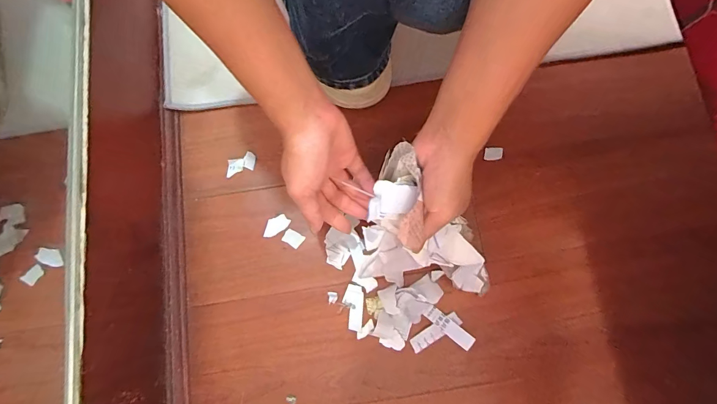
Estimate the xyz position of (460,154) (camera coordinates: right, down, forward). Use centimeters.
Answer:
(8.4, -3.9, 29.9)

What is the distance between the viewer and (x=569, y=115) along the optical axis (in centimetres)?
46.7

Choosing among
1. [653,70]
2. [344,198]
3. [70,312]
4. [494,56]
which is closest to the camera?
[494,56]

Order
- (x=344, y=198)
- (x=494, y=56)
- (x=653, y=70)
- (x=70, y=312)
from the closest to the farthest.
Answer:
(x=494, y=56)
(x=70, y=312)
(x=344, y=198)
(x=653, y=70)

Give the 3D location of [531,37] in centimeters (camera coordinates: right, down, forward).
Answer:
(11.6, -11.0, 24.3)

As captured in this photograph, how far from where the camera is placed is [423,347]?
407 mm

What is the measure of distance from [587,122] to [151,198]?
0.540 metres

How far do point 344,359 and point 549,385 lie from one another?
0.231 metres

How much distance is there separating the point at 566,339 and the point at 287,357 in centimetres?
32.0

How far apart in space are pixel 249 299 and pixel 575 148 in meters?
0.444

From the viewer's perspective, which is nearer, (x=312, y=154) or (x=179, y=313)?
(x=312, y=154)

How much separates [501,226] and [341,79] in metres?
0.258

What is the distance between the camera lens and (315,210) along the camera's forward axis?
0.331 m

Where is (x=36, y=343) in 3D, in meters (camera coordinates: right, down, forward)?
(-0.379, 0.166, 0.425)

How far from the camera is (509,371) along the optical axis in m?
0.410

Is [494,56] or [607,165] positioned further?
[607,165]

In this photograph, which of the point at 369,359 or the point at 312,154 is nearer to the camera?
the point at 312,154

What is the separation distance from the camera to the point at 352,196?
381 millimetres

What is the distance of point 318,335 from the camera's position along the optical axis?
41.5 centimetres

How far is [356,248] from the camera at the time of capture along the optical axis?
43.5 centimetres

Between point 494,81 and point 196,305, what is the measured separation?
15.41 inches

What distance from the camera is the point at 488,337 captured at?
41.4cm

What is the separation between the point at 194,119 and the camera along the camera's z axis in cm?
46.9
